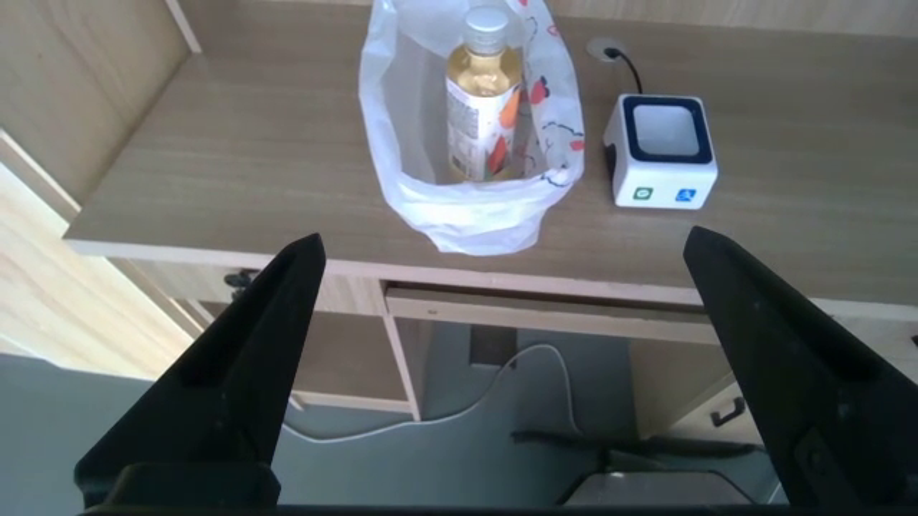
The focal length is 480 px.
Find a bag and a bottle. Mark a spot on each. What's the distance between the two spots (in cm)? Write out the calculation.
Bag: at (479, 217), depth ≈ 40.3 cm
Bottle: at (485, 63), depth ≈ 39.5 cm
Gap across the image ≈ 12.8 cm
Depth gap = 40.3 - 39.5 = 0.8 cm
Total distance = √(gap across the image² + depth gap²) = √(12.8² + 0.8²) = 12.8 cm
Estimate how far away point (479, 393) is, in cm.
107.0
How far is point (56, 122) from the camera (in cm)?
47.4
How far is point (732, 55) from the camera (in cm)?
64.9
